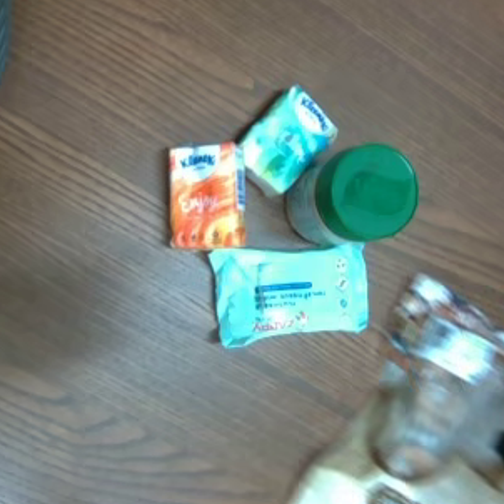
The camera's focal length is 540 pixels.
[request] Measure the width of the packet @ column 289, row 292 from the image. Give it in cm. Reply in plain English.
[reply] Just about 6.3 cm.
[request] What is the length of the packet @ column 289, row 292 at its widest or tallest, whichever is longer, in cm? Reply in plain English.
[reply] Roughly 12.2 cm at its longest.
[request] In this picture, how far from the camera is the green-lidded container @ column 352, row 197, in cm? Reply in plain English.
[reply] 34.1 cm, roughly.
